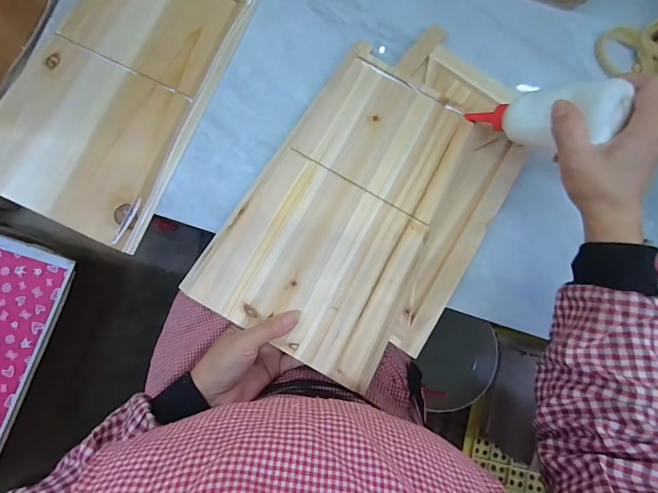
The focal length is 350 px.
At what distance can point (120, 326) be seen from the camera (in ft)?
3.588

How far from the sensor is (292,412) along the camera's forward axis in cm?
23.4

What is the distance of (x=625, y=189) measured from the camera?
29.5cm

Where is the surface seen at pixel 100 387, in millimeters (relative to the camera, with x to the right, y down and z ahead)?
(-706, 437, 1073)

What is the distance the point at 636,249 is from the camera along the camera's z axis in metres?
0.299

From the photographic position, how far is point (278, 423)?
0.219 meters

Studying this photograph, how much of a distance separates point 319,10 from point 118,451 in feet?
1.765

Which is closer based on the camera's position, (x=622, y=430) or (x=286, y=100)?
(x=622, y=430)

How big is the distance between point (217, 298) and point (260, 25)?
14.37 inches

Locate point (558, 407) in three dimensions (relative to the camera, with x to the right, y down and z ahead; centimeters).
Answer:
(20.4, 14.3, 30.9)

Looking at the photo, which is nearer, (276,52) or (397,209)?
(397,209)

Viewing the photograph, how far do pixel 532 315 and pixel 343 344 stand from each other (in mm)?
244

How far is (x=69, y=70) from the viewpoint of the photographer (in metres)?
0.420

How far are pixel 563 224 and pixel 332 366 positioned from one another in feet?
1.106

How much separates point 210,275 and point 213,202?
101 millimetres

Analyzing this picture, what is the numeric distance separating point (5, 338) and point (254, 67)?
67.7cm

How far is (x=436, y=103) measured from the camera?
429mm

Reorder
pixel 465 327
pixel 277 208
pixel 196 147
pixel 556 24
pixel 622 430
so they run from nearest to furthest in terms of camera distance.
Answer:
1. pixel 622 430
2. pixel 277 208
3. pixel 196 147
4. pixel 556 24
5. pixel 465 327

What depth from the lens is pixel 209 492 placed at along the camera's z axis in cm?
17.1

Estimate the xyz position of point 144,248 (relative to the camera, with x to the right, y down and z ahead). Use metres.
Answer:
(-0.573, 0.006, 1.078)

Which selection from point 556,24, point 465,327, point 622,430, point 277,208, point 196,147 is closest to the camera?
point 622,430

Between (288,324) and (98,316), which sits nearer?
(288,324)

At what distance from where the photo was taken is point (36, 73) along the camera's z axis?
0.416m
